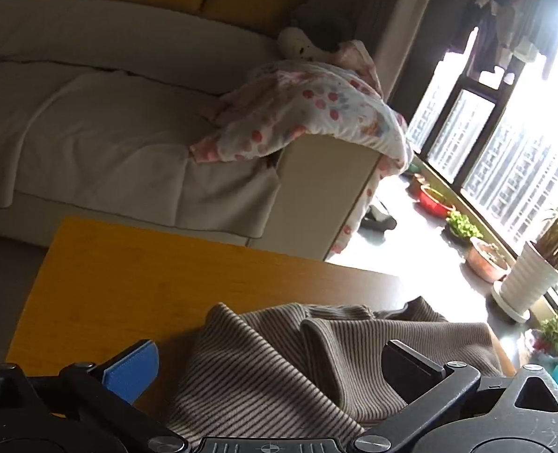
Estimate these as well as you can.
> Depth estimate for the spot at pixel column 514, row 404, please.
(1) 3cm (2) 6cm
(2) 6cm
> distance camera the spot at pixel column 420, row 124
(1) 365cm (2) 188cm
(1) 365cm
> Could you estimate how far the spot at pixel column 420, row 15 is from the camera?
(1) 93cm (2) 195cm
(1) 93cm
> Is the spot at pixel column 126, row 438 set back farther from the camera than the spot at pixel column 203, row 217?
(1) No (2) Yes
(1) No
